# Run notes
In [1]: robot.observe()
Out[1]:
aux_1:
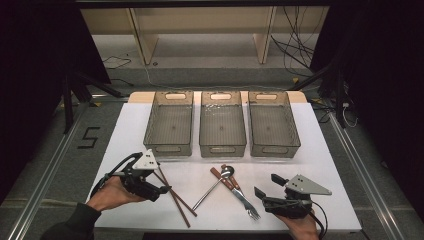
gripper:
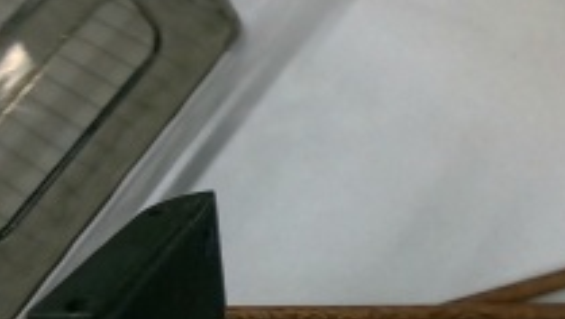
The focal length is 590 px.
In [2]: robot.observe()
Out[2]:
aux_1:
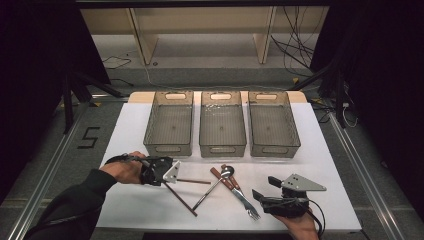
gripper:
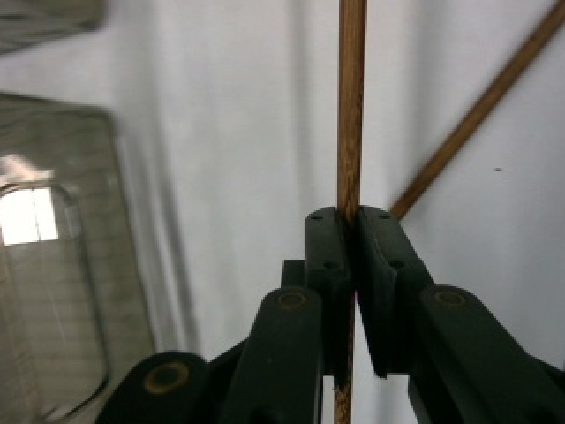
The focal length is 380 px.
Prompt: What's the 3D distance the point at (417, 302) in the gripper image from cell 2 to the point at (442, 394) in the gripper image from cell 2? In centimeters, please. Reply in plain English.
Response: It comes to 1.6 cm.

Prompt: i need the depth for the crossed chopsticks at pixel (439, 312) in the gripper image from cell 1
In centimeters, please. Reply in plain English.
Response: Estimated at 17.8 cm.

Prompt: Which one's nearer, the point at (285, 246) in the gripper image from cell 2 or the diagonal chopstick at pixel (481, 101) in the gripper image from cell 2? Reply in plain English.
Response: The diagonal chopstick at pixel (481, 101) in the gripper image from cell 2.

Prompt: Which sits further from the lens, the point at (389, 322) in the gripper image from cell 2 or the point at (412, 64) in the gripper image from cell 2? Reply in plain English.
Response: The point at (412, 64) in the gripper image from cell 2 sits farther back.

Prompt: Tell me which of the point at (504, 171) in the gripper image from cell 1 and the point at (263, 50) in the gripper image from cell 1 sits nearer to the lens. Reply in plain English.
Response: The point at (504, 171) in the gripper image from cell 1, by the look of it.

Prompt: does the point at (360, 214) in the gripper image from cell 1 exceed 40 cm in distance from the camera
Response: no

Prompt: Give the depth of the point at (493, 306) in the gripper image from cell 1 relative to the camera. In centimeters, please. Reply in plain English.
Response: Depth: 17.4 cm.

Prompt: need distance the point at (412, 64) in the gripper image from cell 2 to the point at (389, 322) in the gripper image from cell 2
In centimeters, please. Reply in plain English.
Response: Best guess: 9.8 cm.

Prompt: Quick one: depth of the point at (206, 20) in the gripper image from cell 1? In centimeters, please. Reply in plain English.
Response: Roughly 22.1 cm from the viewpoint.

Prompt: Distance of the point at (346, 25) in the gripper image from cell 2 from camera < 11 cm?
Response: yes

